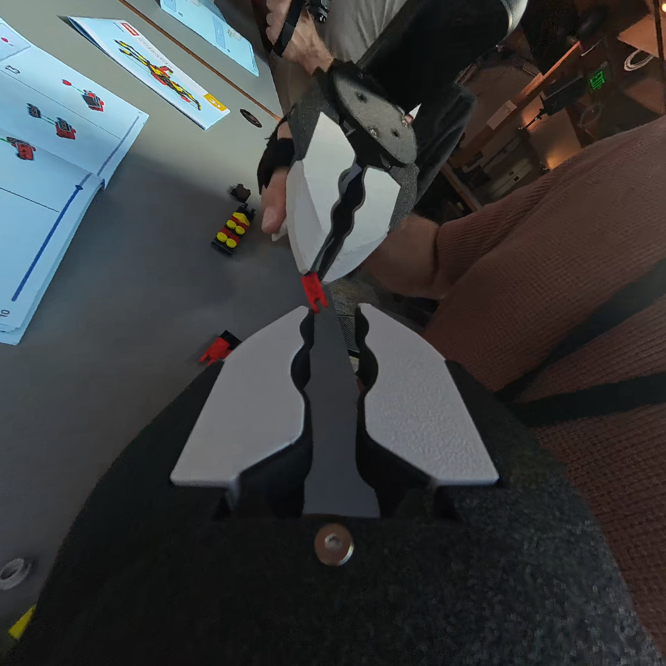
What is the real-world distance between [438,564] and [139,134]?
0.352 m

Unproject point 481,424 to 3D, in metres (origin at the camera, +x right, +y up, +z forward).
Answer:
(0.036, -0.022, 0.074)

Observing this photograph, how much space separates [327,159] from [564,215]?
223 mm

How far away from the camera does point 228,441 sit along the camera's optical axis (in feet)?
0.230

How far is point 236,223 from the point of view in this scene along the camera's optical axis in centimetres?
27.2

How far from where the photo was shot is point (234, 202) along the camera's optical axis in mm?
303

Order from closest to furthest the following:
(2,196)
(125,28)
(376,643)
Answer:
(376,643) < (2,196) < (125,28)

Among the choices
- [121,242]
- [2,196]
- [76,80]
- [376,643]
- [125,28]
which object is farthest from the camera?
[125,28]

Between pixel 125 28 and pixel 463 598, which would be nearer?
pixel 463 598

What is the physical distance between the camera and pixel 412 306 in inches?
93.04

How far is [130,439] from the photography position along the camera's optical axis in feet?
0.467

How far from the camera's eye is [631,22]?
12.250 ft

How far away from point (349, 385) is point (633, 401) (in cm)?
18.0

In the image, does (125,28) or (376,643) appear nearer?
(376,643)

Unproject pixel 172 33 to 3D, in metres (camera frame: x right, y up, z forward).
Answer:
(-0.225, 0.422, 0.436)

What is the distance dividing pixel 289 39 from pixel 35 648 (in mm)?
874

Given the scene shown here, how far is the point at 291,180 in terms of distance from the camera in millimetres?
157

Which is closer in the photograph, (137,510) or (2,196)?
(137,510)

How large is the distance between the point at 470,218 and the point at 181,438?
0.410 metres

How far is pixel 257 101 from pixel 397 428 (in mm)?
620

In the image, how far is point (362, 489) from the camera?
0.209 metres

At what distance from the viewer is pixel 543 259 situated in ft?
0.818

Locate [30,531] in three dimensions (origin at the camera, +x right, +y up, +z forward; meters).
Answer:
(-0.104, -0.068, 0.109)
